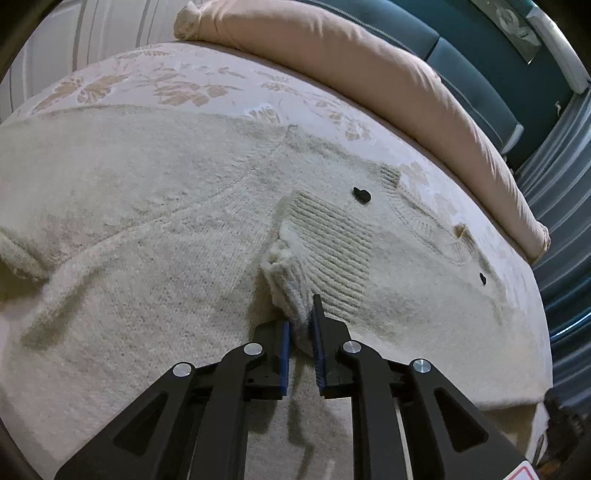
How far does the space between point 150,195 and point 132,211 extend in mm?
17

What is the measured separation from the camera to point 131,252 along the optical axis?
97 millimetres

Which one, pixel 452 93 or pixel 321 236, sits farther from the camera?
pixel 452 93

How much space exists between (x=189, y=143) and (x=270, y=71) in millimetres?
334

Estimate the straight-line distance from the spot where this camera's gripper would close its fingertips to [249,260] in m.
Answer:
0.04

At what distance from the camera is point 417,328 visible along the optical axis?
5.41 inches

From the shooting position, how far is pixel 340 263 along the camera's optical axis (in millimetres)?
139

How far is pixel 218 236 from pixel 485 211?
75.1 centimetres

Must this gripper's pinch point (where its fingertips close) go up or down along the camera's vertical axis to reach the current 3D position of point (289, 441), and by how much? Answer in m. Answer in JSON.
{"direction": "down", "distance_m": 0.058}

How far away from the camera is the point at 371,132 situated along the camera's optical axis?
355 millimetres

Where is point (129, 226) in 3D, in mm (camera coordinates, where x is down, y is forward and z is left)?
(-12, 103, 93)

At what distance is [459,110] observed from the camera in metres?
0.40

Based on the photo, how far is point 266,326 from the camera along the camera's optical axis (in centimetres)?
9.2

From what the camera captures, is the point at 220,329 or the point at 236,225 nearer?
the point at 220,329

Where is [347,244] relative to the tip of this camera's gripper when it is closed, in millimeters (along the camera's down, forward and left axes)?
(-37, 19, -35)

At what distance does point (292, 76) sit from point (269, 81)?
0.386ft

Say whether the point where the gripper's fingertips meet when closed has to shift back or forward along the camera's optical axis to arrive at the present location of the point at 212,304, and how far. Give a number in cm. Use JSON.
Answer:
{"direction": "back", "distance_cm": 2.6}

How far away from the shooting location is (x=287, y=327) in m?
0.09

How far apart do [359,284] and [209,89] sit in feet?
0.92

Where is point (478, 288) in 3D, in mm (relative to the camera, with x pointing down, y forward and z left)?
(50, 209, -223)

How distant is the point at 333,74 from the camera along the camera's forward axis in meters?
0.41

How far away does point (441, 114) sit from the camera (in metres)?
0.41

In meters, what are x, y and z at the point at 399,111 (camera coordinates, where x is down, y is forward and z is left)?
(-0.332, 0.443, -0.255)

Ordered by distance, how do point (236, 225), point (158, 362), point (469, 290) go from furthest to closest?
point (469, 290), point (236, 225), point (158, 362)

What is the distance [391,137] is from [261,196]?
0.38 metres

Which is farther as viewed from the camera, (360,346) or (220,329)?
(220,329)

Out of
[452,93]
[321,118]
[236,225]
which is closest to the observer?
[236,225]
